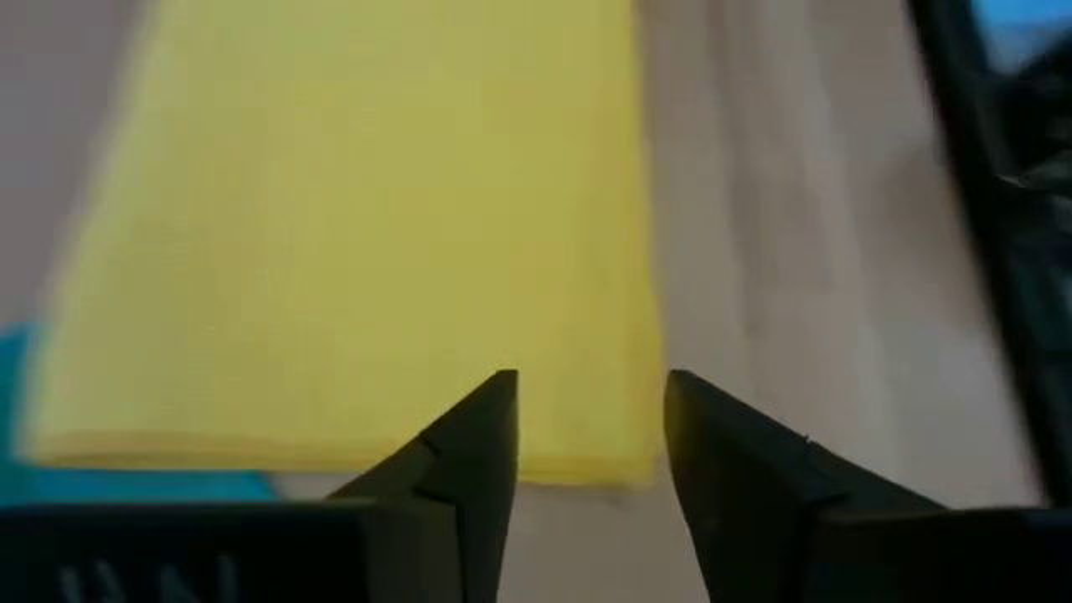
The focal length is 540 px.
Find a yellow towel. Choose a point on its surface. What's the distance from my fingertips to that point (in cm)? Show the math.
Where the fingertips would meet: pixel (591, 401), depth ≈ 11.0 cm
Yellow towel: pixel (362, 240), depth ≈ 18.8 cm
Forward = object depth - fingertip depth = 18.8 - 11.0 = 7.8 cm
Right of the fingertips ≈ -7.2 cm
Down from the fingertips ≈ -4.2 cm
Total distance = sqrt(forward^2 + right^2 + down^2) = sqrt(7.8^2 + (-7.2)^2 + (-4.2)^2) = 11.4 cm
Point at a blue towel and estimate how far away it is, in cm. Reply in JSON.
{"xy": [30, 484], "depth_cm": 15.5}
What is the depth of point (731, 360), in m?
0.184
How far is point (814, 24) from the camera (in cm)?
23.2
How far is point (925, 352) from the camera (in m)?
0.189
